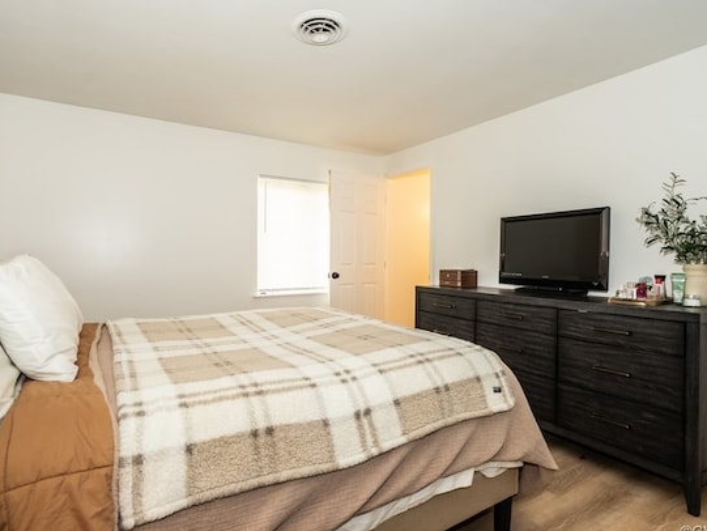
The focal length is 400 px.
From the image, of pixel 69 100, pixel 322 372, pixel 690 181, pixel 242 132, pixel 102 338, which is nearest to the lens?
pixel 322 372

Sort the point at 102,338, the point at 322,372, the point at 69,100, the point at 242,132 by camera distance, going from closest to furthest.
the point at 322,372, the point at 102,338, the point at 69,100, the point at 242,132

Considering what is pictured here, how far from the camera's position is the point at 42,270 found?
1.62 metres

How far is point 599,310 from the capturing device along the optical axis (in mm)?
2327

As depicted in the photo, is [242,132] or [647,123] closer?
[647,123]

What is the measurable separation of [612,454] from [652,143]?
192cm

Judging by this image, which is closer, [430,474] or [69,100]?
[430,474]

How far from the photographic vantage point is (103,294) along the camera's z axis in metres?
3.46

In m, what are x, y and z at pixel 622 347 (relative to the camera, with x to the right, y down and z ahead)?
(1.47, 0.45, 2.23)

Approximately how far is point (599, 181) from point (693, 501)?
1962 millimetres

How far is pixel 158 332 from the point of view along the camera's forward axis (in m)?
2.04

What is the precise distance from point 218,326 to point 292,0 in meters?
1.72

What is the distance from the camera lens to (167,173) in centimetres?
371

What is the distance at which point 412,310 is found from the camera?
5.53 meters

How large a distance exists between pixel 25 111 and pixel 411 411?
3.73m

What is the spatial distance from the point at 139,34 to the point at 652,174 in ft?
10.6

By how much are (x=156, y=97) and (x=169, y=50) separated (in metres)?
0.83

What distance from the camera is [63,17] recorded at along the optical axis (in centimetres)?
209

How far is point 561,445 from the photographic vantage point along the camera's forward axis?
8.76 feet

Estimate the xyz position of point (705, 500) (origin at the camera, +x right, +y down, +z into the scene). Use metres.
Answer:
(1.79, 1.20, 2.08)

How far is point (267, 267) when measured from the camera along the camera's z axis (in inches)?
171

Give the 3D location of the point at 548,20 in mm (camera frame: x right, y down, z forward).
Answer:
(1015, -1278, 2135)

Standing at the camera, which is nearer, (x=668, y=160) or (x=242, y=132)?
(x=668, y=160)
